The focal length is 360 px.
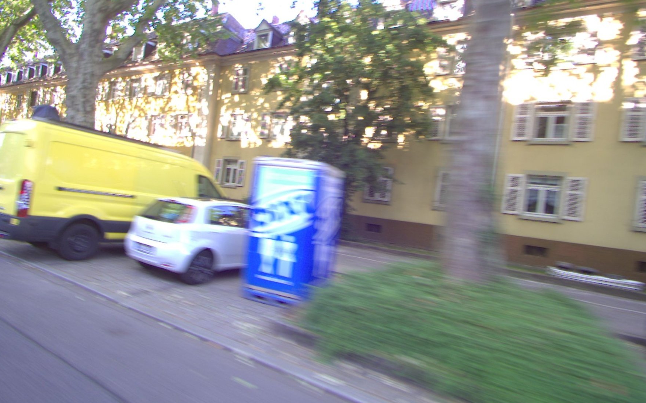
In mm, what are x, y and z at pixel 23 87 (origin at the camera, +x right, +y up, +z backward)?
(-31429, 11539, -37569)

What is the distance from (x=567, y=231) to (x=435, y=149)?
607cm

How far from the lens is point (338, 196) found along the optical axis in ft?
21.3

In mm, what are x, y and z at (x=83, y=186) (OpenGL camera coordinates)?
(-4607, 286, -6867)

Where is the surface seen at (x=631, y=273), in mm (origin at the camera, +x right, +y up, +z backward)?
(10904, -2469, -13111)

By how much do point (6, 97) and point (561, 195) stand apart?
2117 inches

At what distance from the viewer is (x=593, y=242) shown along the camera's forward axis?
13.8 metres

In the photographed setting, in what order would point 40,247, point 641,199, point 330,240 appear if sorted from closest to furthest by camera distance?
point 330,240, point 40,247, point 641,199

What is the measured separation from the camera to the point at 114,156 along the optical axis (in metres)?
7.40

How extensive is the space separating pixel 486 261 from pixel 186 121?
24.2 meters

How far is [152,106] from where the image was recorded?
1067 inches

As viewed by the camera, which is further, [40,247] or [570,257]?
[570,257]

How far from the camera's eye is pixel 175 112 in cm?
2565

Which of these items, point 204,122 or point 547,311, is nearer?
point 547,311

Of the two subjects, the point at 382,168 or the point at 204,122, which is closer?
the point at 382,168

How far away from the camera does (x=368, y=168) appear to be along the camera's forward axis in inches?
589

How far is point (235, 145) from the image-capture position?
23.2 meters

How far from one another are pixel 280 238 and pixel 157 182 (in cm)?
416

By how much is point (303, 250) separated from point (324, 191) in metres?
0.97

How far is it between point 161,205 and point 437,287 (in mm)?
5078

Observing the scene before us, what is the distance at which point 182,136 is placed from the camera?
2532 cm

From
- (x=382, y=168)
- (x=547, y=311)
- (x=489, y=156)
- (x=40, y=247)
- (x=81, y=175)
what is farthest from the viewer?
(x=382, y=168)

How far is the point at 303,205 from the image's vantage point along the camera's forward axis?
18.4 feet
